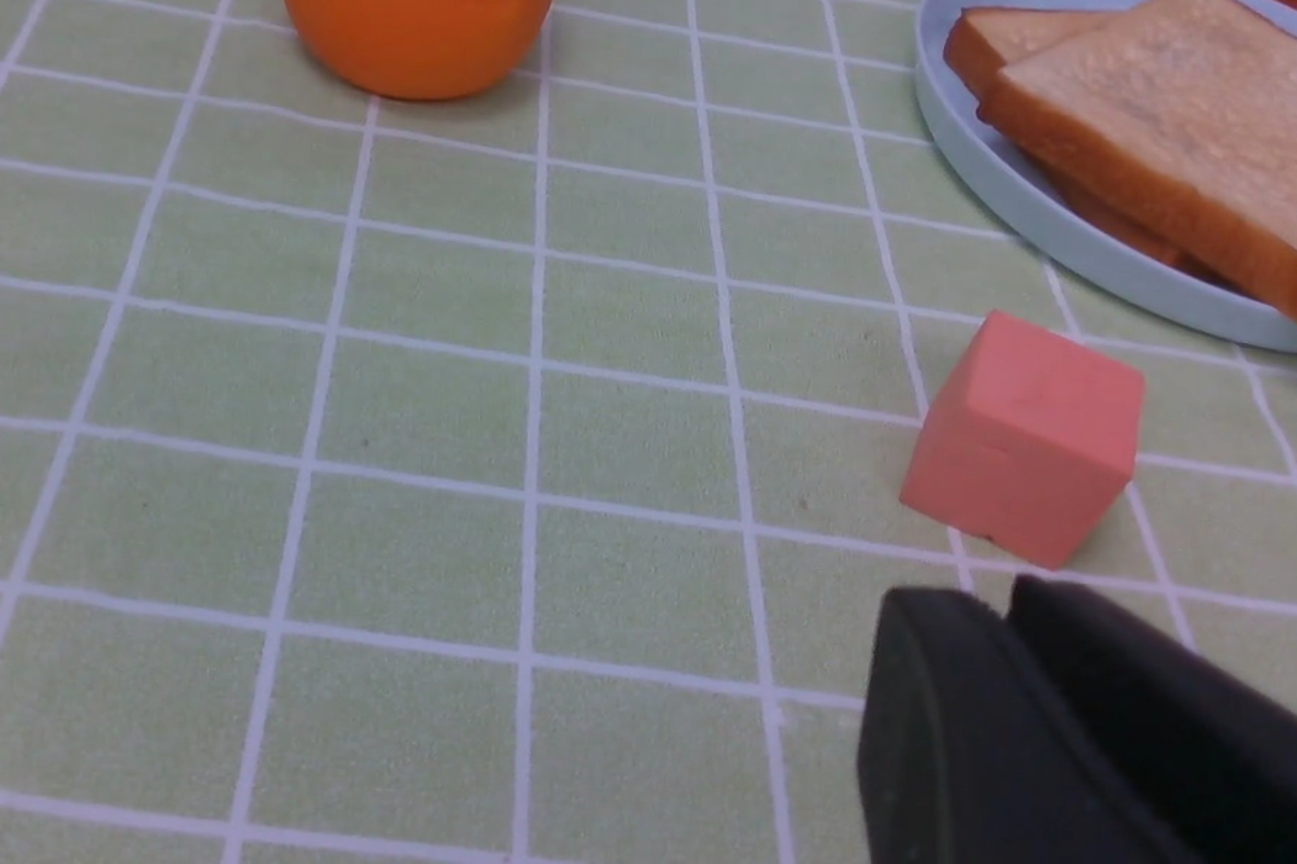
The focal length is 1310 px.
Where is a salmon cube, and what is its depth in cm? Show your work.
Pixel: (1020, 440)
Endpoints: (988, 538), (1074, 343)
Apparent size = sqrt((1074 - 988)^2 + (538 - 343)^2) = 213 px
Physical size: about 4.7 cm
Depth = focal length * physical size / apparent size = 1310 * 4.7 / 213 = 28.9 cm
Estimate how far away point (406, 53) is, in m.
0.347
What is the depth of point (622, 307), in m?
0.327
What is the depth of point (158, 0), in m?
0.382
